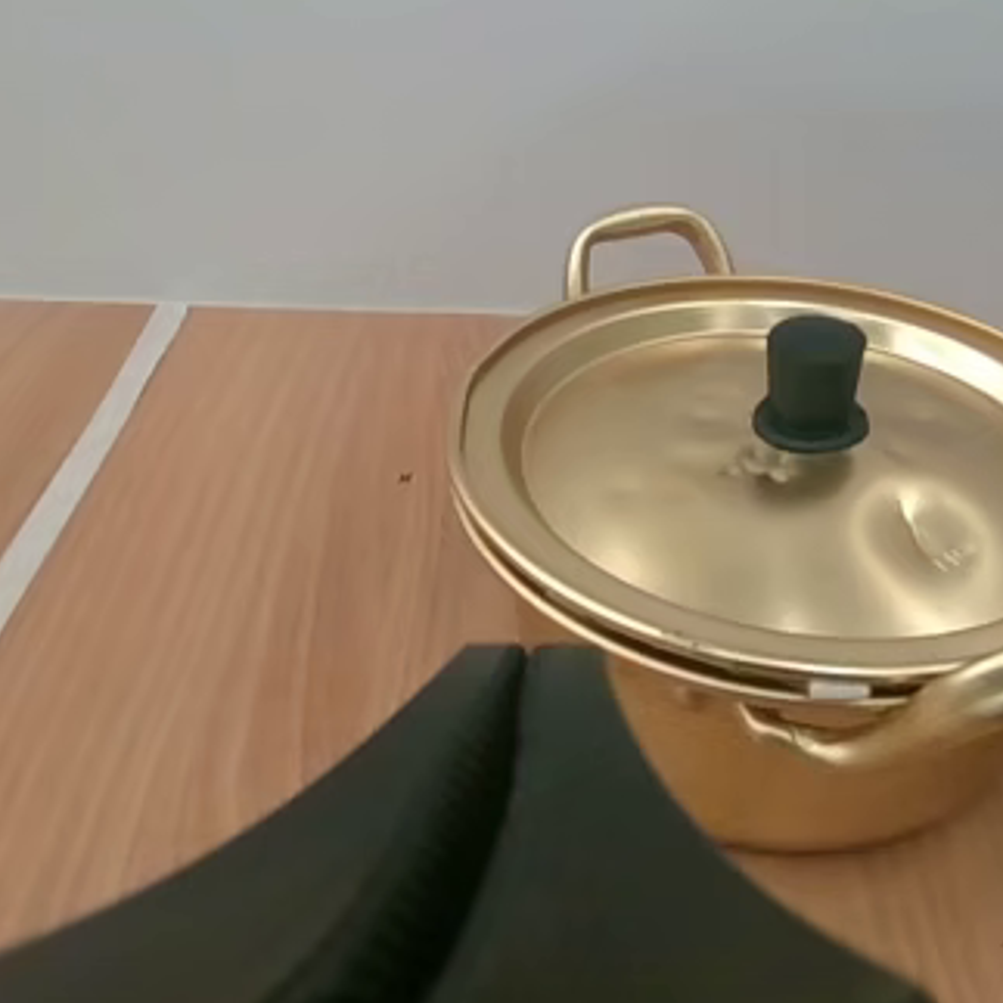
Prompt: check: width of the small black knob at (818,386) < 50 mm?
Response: yep

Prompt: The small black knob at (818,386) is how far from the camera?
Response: 27.4 cm from the camera.

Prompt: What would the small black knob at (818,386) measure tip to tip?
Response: Estimated 3.2 cm.

